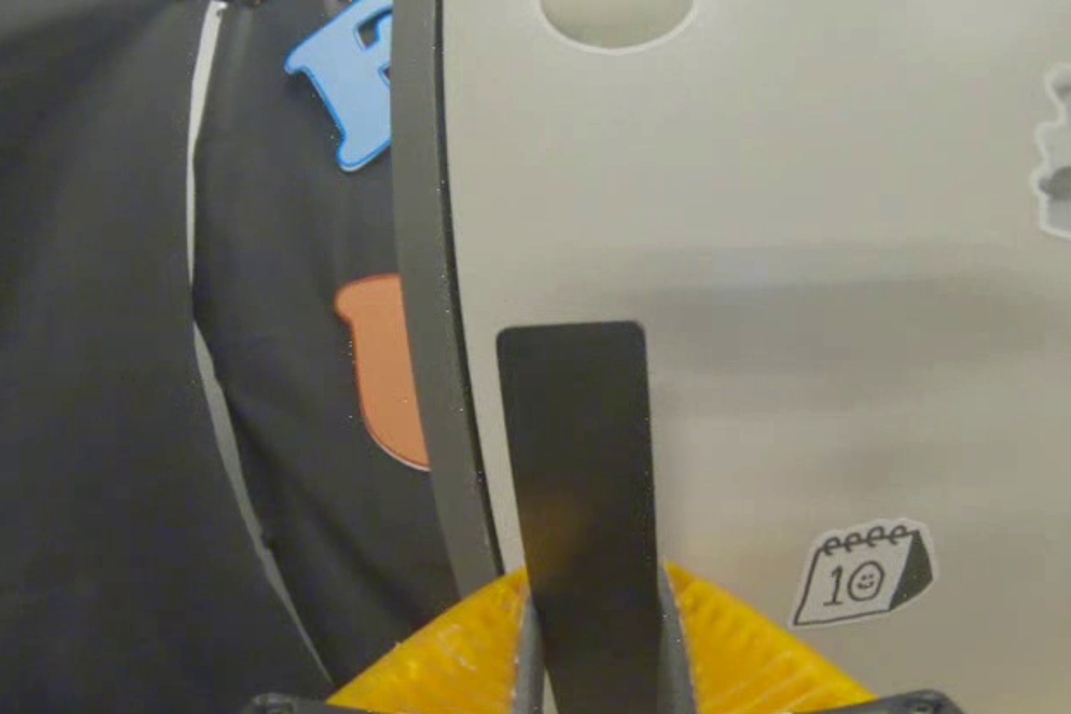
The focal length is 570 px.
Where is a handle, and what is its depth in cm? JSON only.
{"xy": [584, 519], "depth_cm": 12.0}
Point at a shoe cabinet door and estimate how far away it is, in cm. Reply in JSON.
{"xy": [851, 243], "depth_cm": 13.1}
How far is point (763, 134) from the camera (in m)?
0.13
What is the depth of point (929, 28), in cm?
11.3
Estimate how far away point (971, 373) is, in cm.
13.2
